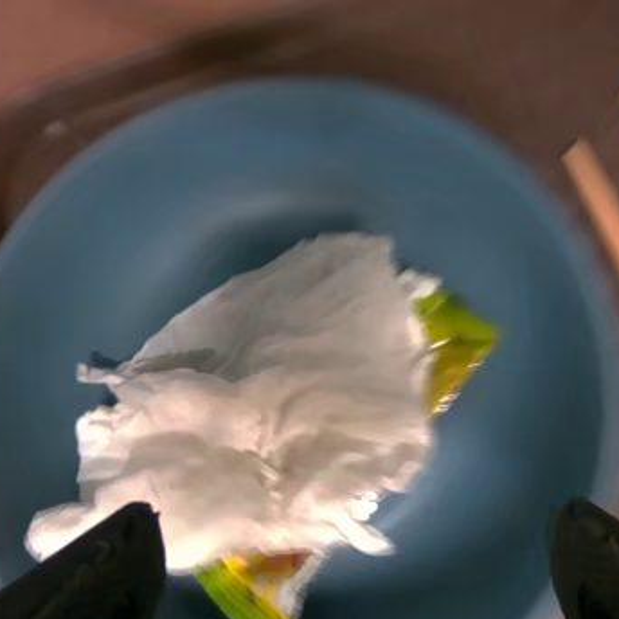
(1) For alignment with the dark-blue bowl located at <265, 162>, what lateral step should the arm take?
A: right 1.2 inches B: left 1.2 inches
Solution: B: left 1.2 inches
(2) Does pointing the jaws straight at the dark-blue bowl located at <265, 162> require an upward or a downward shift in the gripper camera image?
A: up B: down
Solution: A: up
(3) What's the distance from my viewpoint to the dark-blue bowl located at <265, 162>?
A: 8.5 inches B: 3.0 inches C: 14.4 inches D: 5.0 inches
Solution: A: 8.5 inches
